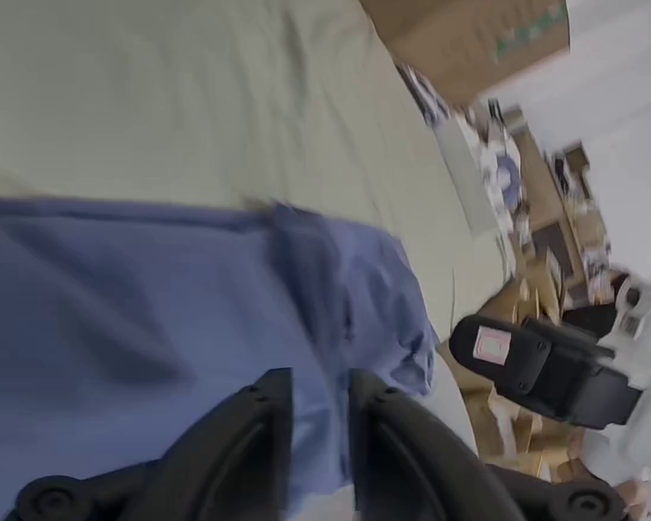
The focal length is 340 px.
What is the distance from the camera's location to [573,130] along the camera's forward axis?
7.007 ft

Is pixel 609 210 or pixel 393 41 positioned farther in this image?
pixel 609 210

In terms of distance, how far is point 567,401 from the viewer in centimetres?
15.4

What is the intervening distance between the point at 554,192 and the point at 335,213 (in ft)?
5.40

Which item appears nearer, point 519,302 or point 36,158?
point 36,158

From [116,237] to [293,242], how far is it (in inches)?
4.85

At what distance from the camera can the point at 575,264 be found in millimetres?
1824

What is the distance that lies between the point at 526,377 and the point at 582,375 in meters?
0.04

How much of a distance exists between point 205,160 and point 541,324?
244 mm

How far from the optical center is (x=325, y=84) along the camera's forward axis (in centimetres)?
37.6

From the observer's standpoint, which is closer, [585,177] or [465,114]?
[465,114]

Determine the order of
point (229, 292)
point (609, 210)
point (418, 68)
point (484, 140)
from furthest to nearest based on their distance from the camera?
point (609, 210), point (484, 140), point (418, 68), point (229, 292)

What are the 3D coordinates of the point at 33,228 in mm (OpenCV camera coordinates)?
(-140, -11, 122)

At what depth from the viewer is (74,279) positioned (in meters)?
0.13

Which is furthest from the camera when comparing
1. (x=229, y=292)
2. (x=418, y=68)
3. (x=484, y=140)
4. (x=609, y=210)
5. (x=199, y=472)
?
(x=609, y=210)

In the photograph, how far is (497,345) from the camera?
0.602 feet

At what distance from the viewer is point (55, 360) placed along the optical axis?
11.5 centimetres

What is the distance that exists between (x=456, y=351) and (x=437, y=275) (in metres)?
0.29

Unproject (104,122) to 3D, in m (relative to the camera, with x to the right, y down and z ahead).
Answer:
(-0.135, -0.080, 0.164)

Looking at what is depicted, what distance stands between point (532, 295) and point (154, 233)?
1595mm

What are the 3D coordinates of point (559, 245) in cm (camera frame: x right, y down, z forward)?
(146.5, -6.0, 179.6)

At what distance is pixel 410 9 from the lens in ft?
2.08

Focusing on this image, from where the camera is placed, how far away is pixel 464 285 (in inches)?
22.08
